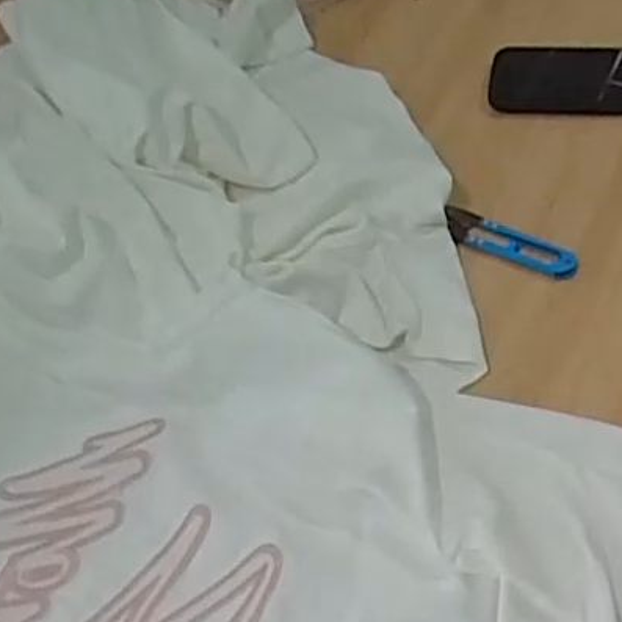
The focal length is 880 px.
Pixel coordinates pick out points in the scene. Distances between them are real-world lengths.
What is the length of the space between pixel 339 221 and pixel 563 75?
0.28 m

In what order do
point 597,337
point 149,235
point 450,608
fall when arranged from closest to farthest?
point 450,608, point 597,337, point 149,235

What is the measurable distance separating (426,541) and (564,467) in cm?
8.8

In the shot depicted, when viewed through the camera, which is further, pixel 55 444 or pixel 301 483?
pixel 55 444

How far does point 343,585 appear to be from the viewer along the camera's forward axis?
469mm

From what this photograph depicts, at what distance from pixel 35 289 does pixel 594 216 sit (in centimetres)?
38.0

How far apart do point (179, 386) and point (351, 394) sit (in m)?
0.12

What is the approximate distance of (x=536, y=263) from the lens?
59.0 cm

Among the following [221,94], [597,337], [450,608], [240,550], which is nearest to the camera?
[450,608]

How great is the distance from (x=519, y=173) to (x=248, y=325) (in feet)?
0.85

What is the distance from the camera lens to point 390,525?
1.540 feet

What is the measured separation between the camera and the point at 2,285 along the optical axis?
0.59 meters

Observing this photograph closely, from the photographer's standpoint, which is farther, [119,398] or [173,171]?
[173,171]

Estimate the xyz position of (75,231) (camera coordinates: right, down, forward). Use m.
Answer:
(-0.151, -0.052, 0.601)

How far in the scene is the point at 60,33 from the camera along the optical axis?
74.4 cm

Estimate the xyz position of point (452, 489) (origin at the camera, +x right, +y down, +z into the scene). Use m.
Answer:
(0.077, 0.097, 0.469)

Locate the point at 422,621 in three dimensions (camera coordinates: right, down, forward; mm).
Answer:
(58, 160, 448)

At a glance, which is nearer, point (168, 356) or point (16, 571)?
point (16, 571)

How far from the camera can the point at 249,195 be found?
66.4 cm

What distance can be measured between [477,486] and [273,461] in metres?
0.12

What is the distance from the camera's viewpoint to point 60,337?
59.6cm

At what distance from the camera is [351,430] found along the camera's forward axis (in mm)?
506

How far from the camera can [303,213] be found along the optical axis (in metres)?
0.63
